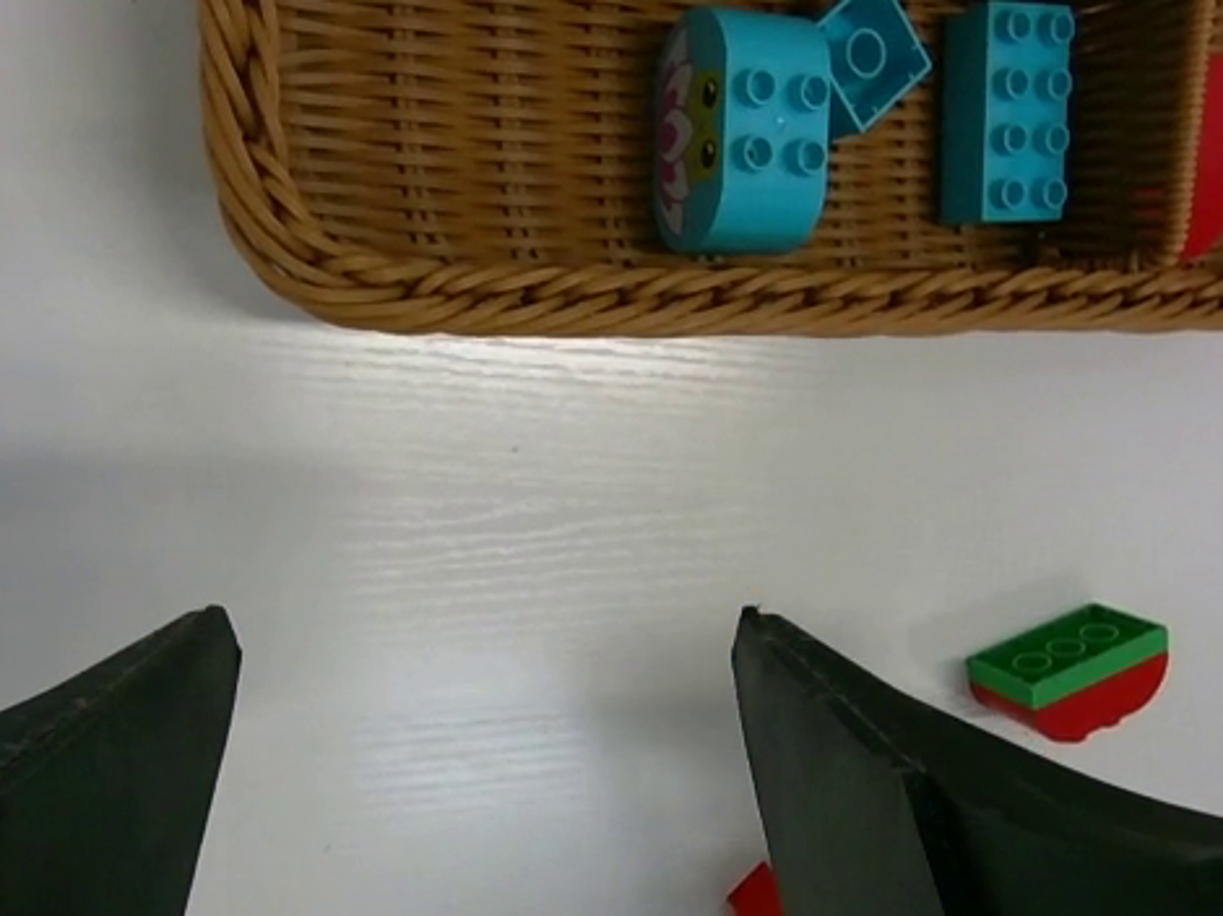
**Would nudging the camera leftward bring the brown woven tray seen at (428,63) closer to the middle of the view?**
yes

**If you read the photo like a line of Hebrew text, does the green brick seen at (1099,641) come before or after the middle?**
before

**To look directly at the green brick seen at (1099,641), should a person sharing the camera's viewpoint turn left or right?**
right

